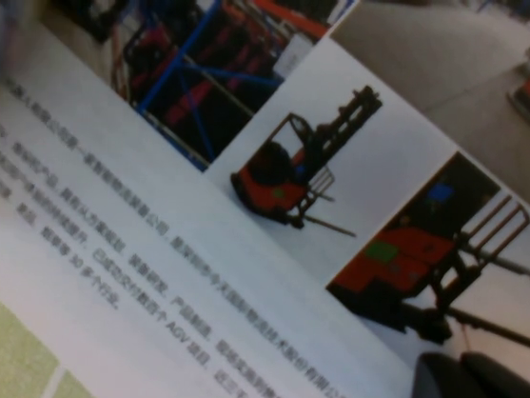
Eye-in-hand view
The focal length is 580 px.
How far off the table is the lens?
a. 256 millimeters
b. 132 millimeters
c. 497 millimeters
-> b
